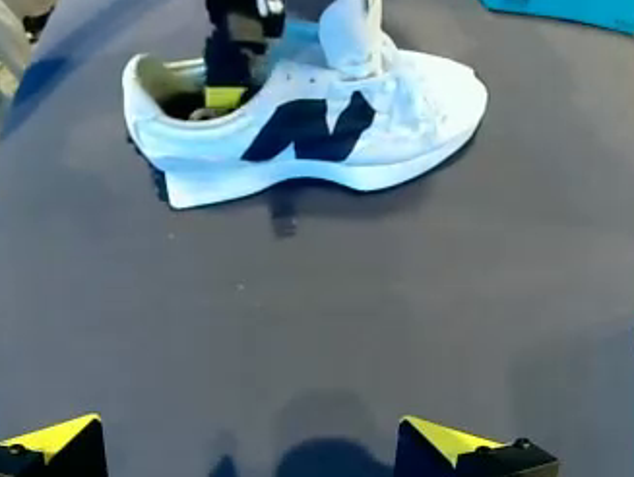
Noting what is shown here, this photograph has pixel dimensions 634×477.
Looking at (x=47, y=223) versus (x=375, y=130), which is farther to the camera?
(x=47, y=223)

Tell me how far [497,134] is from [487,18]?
207 millimetres

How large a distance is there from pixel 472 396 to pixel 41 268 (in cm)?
37.3

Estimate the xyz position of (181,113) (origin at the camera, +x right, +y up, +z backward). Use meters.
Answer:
(-0.104, 0.101, -0.299)

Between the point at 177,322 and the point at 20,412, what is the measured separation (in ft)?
0.547

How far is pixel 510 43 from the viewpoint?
16.29 inches

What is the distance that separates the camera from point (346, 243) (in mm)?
309

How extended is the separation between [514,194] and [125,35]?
490 millimetres

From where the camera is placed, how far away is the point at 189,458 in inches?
9.55

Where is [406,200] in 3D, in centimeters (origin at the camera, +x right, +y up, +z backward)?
(7.2, 3.1, -32.4)

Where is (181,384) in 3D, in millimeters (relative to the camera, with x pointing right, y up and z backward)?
(-95, -104, -265)

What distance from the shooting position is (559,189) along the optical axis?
32.8 centimetres

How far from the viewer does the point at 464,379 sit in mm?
263

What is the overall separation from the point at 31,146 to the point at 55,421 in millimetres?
309

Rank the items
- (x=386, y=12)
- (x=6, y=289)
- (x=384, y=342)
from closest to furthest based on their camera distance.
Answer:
(x=384, y=342)
(x=6, y=289)
(x=386, y=12)

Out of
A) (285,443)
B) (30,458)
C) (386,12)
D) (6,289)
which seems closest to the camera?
(30,458)

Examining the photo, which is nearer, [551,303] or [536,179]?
[551,303]

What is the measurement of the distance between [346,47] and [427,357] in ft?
0.686

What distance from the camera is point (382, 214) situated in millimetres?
319

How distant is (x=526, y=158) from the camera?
1.121 feet

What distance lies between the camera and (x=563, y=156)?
343 millimetres

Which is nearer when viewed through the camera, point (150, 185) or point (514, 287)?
point (514, 287)

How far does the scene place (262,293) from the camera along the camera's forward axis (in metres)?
0.294
